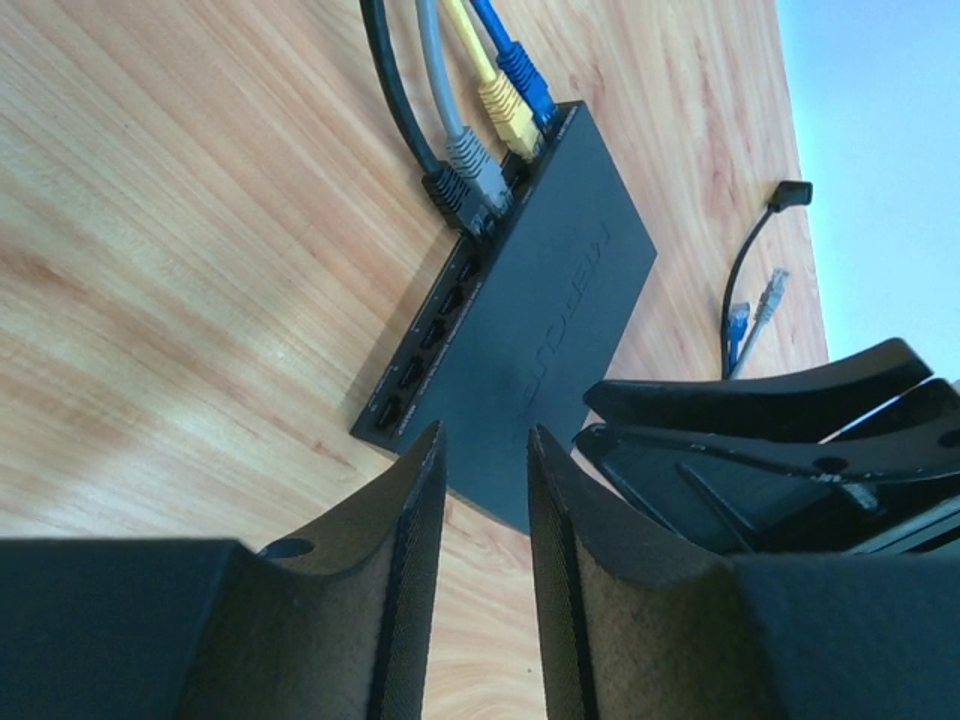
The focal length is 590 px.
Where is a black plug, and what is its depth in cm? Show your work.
Pixel: (791, 194)
Opposite edges: (771, 196), (810, 196)
Span in the image = 810 - 771 = 39 px
Physical span ~ 3.2 cm
Distance from the camera = focal length * physical span / span in the image = 590 * 3.2 / 39 = 48.4 cm
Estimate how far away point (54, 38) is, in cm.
12.7
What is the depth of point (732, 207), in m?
0.43
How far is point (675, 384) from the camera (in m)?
0.23
